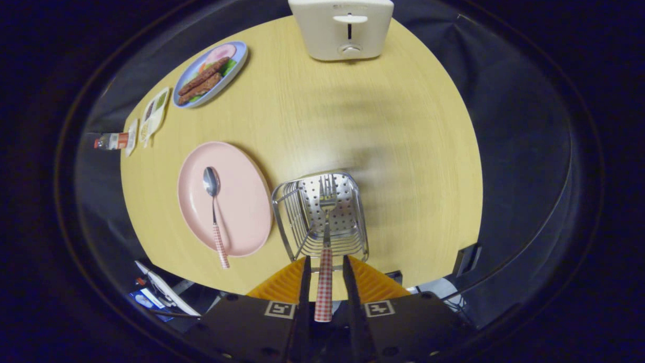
Question: Work out how far the surface at 230,161 is from the camera's viewpoint. Roughly is fine.
Answer: 238 millimetres

Question: Give the depth of the surface at 236,246 relative to the camera. Roughly is fine.
Answer: 250 millimetres

Question: Say the depth of the surface at 195,155. Roughly is fine.
Answer: 225 millimetres

Question: Guess how far the surface at 472,182 is from the lens. Roughly is fine.
Answer: 216 millimetres

Question: Find the depth of the surface at 397,268. Roughly is fine.
Answer: 242 millimetres

Question: Need depth of the surface at 244,207 from the camera. Roughly is fine.
Answer: 245 millimetres

